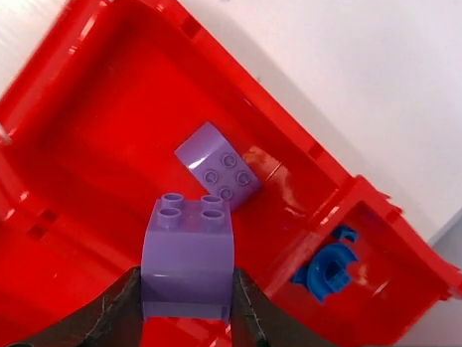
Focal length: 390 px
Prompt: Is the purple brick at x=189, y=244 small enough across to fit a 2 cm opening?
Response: no

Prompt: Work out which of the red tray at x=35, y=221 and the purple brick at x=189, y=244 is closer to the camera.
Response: the purple brick

